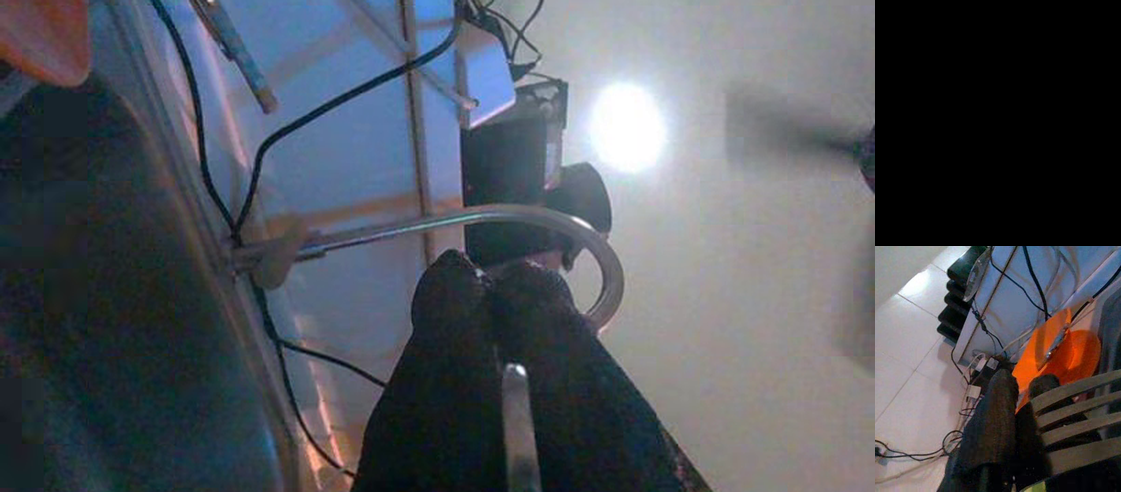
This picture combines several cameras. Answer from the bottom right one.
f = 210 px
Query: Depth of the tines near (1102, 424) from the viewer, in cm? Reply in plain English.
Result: The z-distance from the camera to the tines near (1102, 424) is 6.4 cm.
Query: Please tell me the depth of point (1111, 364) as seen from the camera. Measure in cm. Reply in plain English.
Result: The depth of point (1111, 364) is 26.8 cm.
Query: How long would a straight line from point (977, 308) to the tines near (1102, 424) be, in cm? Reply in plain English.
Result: The distance separating point (977, 308) and the tines near (1102, 424) is roughly 54.7 cm.
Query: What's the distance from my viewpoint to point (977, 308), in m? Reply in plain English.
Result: The range from the camera to point (977, 308) is 0.571 m.
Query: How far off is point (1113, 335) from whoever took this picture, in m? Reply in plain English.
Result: Seen from the camera, point (1113, 335) lies at a depth of 0.295 m.
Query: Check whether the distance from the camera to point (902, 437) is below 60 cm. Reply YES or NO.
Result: NO
